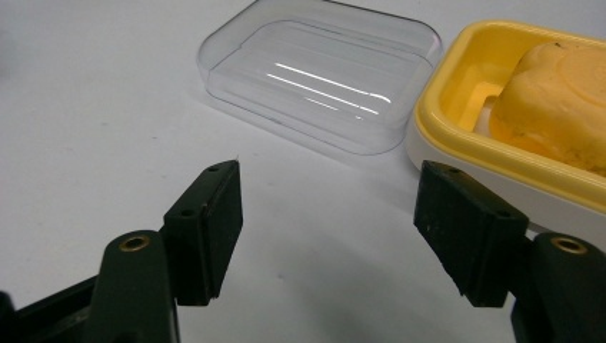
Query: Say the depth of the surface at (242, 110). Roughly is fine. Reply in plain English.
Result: The surface at (242, 110) sits about 18 centimeters away.
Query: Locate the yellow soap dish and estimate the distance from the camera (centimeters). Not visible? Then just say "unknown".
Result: (458, 86), 15 centimeters
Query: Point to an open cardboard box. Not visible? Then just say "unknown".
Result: unknown
